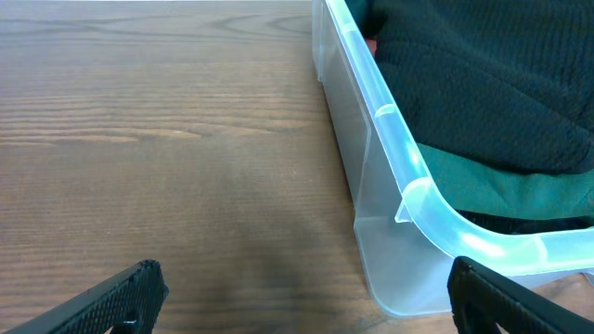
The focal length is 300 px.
Question: So if I just push forward from here, do I pass within 31 millimetres of the container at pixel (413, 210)?
Answer: Nope.

